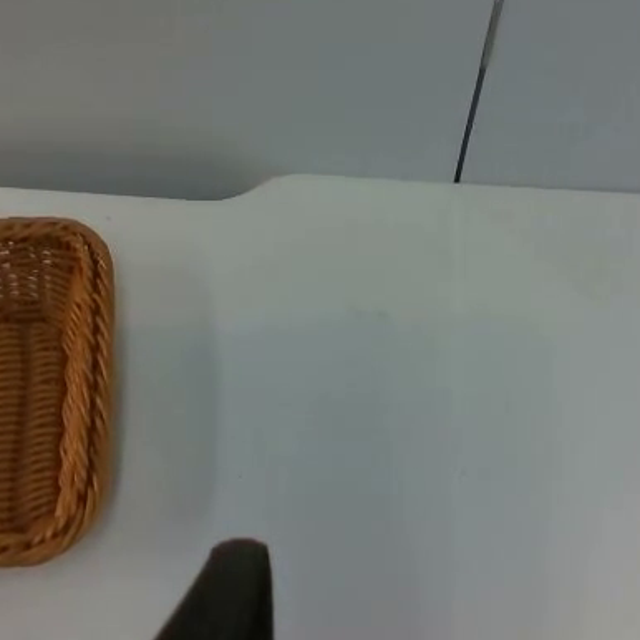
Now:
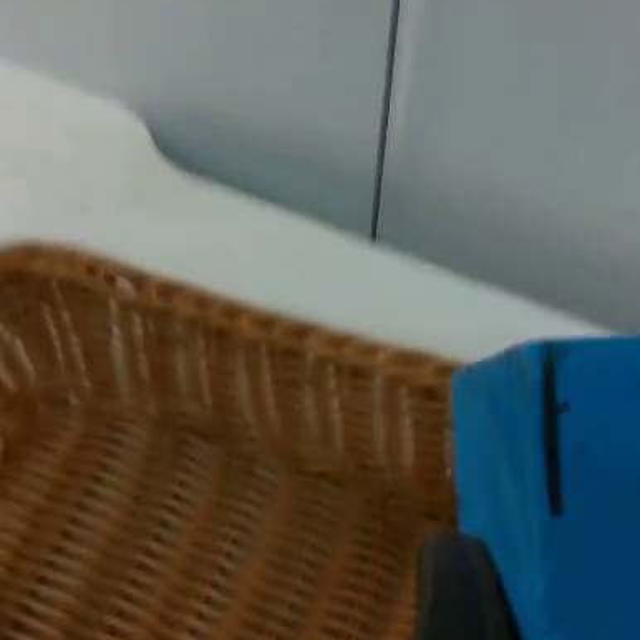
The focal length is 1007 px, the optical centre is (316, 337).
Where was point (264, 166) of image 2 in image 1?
out of view
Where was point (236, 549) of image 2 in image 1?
out of view
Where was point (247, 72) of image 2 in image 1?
out of view
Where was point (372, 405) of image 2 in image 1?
out of view
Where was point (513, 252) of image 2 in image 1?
out of view
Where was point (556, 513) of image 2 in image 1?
moved
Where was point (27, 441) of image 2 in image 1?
out of view
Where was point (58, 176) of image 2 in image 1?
out of view
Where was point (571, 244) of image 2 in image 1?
out of view
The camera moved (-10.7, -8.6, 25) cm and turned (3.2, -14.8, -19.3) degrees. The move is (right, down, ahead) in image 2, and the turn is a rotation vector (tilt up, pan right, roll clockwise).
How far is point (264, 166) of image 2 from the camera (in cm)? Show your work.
Match in image 1: out of view, so can't triangulate
Depth ≈ 49.2 cm
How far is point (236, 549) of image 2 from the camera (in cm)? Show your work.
Match in image 1: out of view, so can't triangulate
Depth ≈ 34.1 cm
